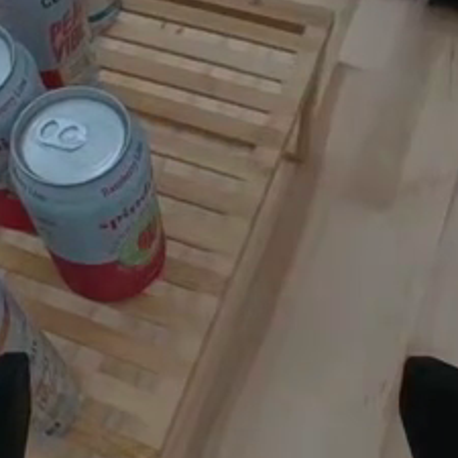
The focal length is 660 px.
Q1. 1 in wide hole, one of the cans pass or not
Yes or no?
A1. no

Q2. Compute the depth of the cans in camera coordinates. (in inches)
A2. approximately 11.2 in

